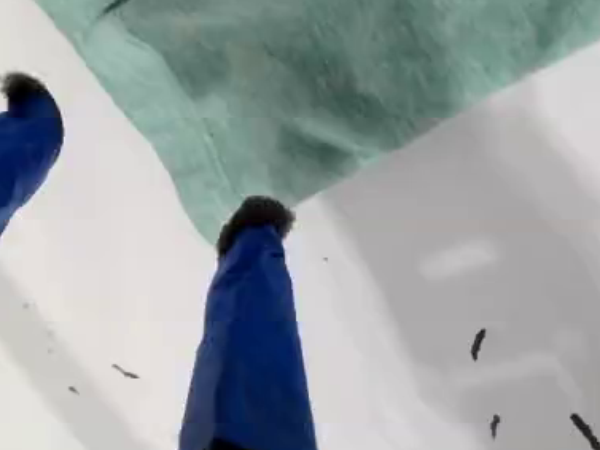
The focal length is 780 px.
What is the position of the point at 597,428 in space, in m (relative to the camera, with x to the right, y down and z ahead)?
(0.086, 0.060, 0.236)

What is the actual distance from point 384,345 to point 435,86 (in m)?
0.086

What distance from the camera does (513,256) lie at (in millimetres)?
220

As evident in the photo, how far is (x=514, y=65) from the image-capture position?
0.640 ft

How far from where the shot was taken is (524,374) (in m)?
0.236

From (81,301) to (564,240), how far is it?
0.543ft

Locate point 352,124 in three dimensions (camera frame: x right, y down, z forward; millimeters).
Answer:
(14, -27, 212)

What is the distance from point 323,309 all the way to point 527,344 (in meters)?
0.060

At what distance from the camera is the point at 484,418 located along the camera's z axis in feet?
0.811

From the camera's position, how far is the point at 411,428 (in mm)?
259

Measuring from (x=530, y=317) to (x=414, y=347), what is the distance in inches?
1.42

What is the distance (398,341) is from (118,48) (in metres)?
0.122

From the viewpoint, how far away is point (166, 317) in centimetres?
27.1

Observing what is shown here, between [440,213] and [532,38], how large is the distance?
0.052 m

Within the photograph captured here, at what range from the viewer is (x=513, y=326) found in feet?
0.754

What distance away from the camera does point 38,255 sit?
27.8 centimetres

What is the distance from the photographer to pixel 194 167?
23.8 cm

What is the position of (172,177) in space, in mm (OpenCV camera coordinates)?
(-40, -15, 244)
